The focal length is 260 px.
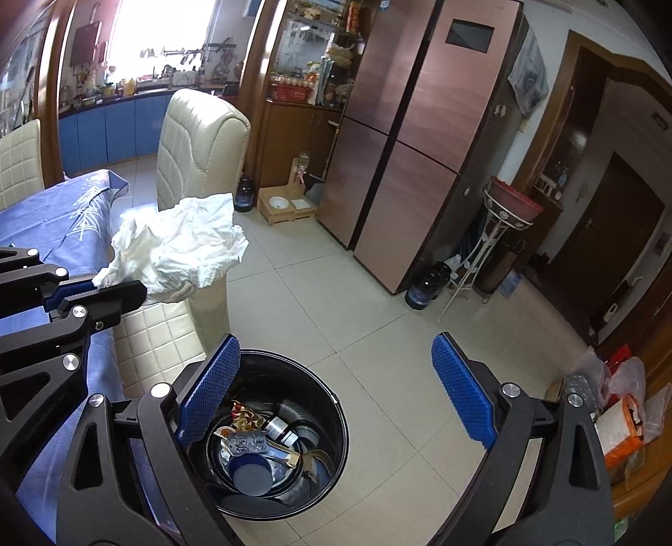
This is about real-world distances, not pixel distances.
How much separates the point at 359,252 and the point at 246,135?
139.8 cm

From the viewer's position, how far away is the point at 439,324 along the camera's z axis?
1430 millimetres

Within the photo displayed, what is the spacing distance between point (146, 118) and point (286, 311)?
105.82 inches

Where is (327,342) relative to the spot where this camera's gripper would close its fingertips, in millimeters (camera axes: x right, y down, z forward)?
(-34, 296, 1029)

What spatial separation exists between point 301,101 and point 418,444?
2.012 metres

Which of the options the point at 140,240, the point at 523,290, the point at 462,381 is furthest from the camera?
the point at 523,290

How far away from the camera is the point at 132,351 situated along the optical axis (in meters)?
0.448

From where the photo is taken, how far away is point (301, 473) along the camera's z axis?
377mm

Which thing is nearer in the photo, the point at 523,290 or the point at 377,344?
the point at 377,344

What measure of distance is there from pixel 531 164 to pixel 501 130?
1.243 feet

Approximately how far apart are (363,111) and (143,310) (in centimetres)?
139.9

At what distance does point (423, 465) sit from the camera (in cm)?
79.3

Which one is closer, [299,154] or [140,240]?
[140,240]

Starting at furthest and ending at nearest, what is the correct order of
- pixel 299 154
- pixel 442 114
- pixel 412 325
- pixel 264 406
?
pixel 299 154, pixel 412 325, pixel 442 114, pixel 264 406

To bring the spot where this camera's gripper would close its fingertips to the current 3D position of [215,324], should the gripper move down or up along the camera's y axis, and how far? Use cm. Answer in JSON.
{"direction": "down", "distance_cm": 5.1}

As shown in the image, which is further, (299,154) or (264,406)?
(299,154)

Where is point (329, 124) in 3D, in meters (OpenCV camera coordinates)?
(-0.037, -1.060, 1.690)

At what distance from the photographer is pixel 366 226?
1.493 metres

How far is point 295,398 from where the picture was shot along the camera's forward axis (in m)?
0.371

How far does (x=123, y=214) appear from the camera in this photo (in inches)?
56.45

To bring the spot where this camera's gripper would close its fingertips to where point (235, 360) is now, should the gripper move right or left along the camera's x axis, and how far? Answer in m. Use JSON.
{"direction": "left", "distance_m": 0.045}

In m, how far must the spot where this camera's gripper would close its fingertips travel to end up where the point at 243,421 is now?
0.384

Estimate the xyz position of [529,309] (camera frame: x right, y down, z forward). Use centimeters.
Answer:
(177.1, 36.3, 185.7)

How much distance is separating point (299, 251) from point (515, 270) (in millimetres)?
2172

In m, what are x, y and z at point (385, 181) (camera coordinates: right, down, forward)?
(0.266, -0.468, 1.298)

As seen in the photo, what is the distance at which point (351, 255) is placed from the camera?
1.690 metres

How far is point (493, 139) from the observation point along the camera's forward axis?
3.205 ft
